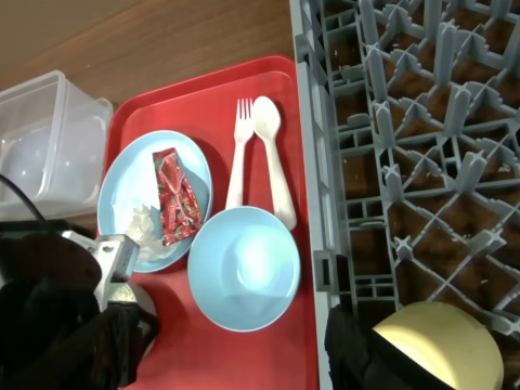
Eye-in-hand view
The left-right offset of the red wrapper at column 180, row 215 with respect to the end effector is 5.7 cm left.
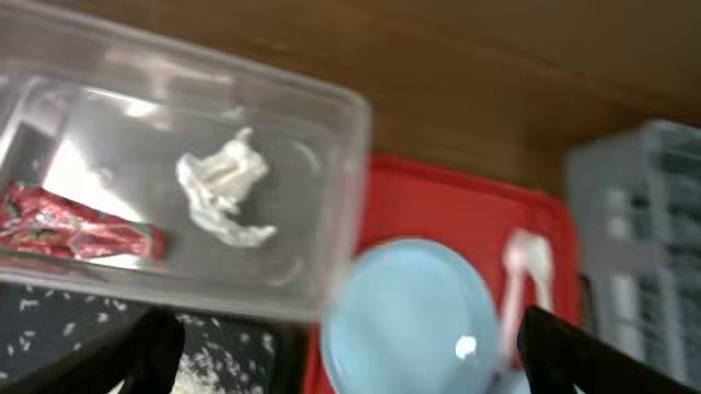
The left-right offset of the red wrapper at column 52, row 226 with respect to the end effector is 25.3 cm left.
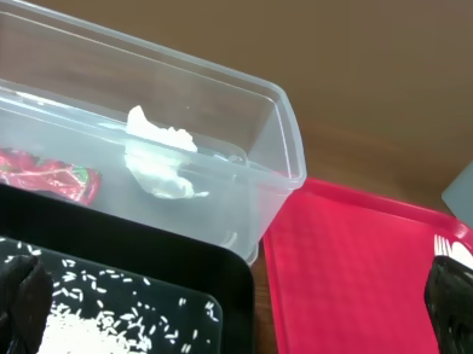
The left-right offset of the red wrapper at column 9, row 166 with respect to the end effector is 18.7 cm left.
